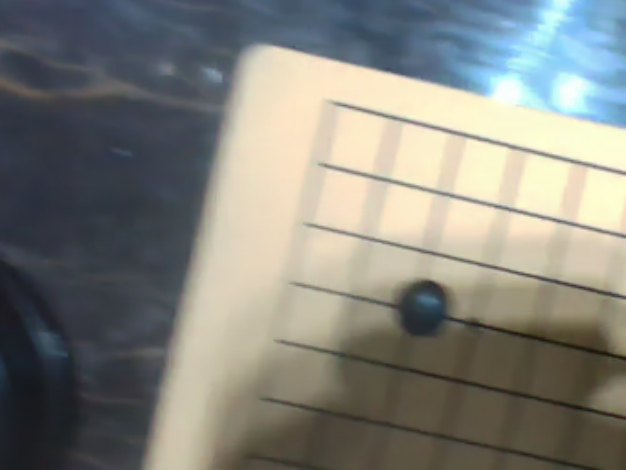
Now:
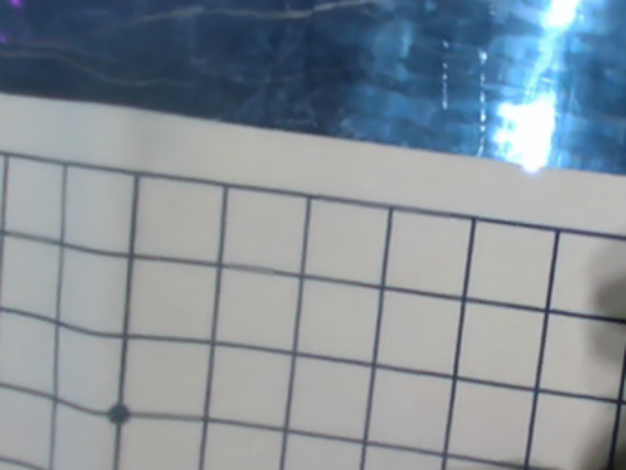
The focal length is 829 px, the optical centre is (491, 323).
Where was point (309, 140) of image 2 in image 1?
out of view
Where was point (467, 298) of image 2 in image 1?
out of view
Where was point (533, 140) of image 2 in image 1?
out of view
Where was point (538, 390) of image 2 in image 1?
out of view
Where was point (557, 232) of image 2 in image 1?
out of view
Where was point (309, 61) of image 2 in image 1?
out of view
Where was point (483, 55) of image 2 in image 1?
out of view
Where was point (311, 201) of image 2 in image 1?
out of view
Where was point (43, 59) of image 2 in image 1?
out of view
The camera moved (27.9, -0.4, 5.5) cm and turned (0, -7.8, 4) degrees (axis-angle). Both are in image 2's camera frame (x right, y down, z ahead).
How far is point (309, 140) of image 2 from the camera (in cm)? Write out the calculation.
Match in image 1: out of view, so can't triangulate
Depth by eye ≈ 23.4 cm
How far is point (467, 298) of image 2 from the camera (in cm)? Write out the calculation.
Match in image 1: out of view, so can't triangulate
Depth by eye ≈ 23.4 cm
